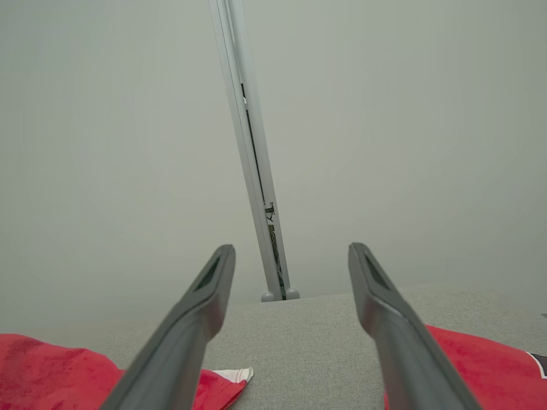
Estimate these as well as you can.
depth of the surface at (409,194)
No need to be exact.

approximately 0.70 m

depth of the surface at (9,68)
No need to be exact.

approximately 0.74 m

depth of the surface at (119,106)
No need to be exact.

approximately 0.73 m

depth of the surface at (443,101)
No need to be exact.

approximately 0.65 m

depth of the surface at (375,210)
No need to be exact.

approximately 0.72 m

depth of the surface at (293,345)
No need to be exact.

approximately 0.36 m

